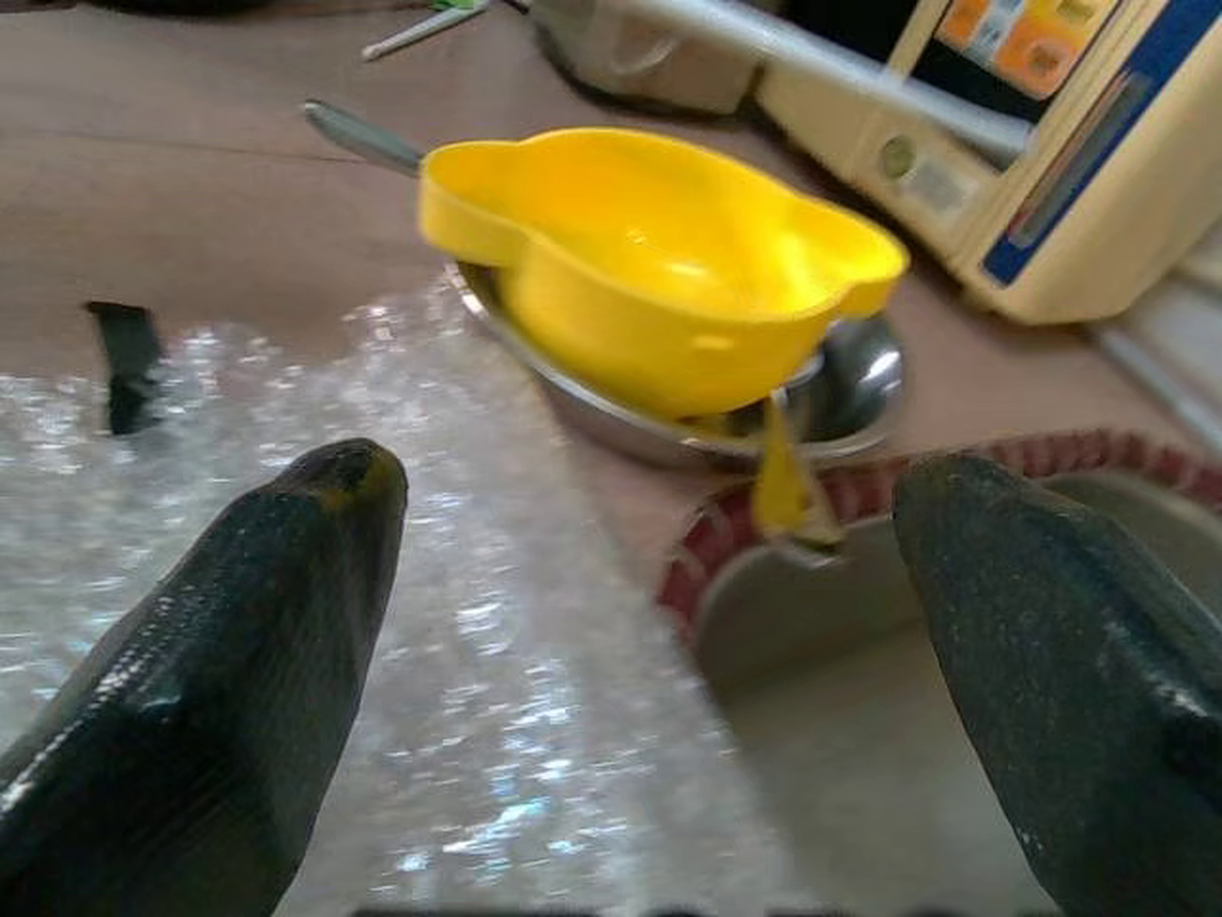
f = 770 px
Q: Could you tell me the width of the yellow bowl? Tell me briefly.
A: 4.6 inches or so.
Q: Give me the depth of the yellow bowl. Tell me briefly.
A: 10.5 inches or so.
